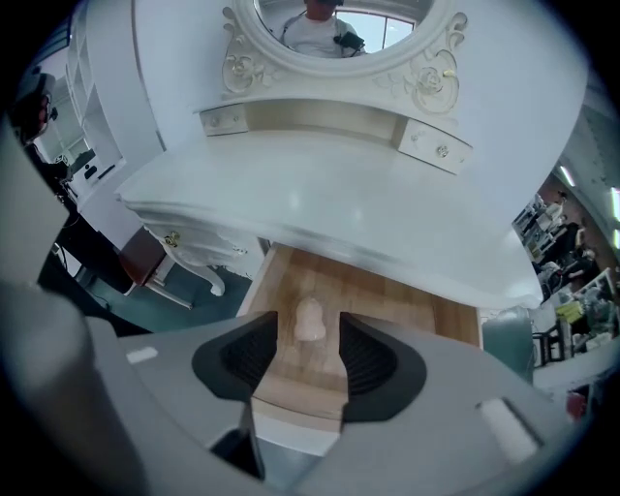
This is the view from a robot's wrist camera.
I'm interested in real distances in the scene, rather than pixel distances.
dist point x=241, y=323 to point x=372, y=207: 16.6cm
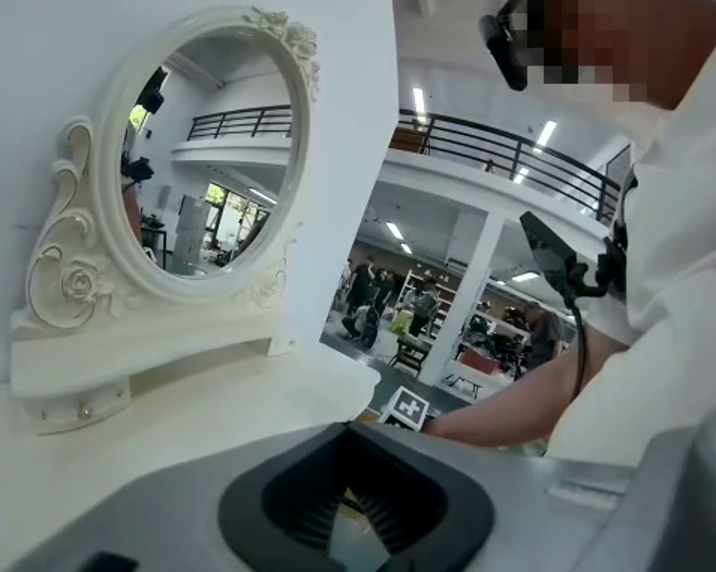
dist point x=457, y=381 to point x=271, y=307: 345.9cm
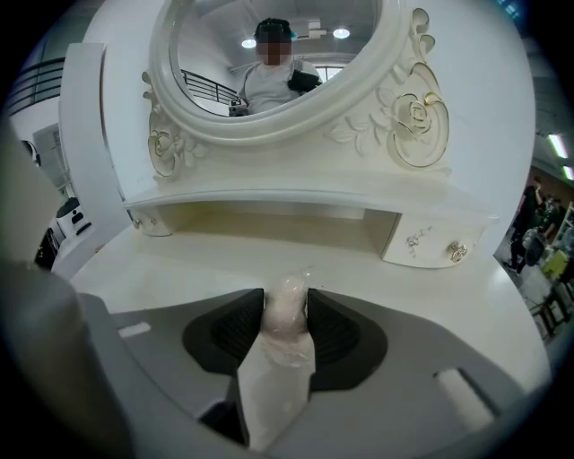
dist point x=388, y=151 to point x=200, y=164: 36.8cm
